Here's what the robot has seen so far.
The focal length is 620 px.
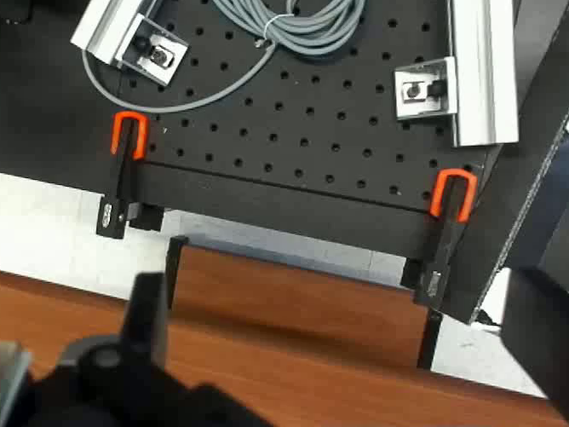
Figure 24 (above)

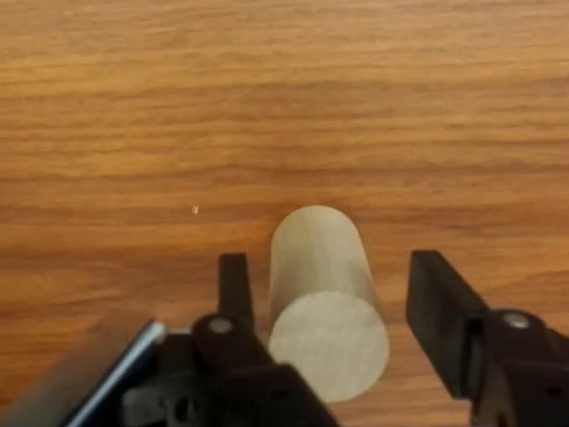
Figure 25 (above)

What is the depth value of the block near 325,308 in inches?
6.0 inches
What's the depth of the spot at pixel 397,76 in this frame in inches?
8.3 inches
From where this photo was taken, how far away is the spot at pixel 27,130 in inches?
8.2 inches
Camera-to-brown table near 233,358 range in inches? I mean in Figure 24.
19.7 inches
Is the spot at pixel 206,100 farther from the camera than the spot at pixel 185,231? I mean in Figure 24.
No
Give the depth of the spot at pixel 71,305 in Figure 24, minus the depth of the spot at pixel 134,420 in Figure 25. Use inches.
16.2 inches
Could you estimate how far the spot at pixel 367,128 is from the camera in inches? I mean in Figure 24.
20.4 inches
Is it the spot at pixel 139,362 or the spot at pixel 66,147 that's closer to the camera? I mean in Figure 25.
The spot at pixel 139,362
